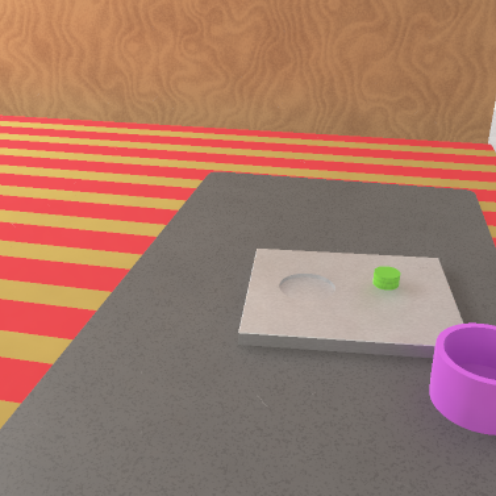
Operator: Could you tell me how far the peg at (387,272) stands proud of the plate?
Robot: 0.9 centimetres.
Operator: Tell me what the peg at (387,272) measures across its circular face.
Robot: 1.8 centimetres.
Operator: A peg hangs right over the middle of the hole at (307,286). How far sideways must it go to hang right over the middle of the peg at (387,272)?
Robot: 5.5 centimetres.
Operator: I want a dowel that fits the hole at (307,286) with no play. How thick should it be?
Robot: 3.8 centimetres.
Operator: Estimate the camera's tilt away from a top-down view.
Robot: 64°.
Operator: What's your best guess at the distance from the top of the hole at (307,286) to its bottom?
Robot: 0.3 centimetres.
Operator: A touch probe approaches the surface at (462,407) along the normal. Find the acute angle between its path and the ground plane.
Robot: 2°.
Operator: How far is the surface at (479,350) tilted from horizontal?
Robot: 89°.
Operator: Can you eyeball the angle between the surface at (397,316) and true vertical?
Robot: 90°.
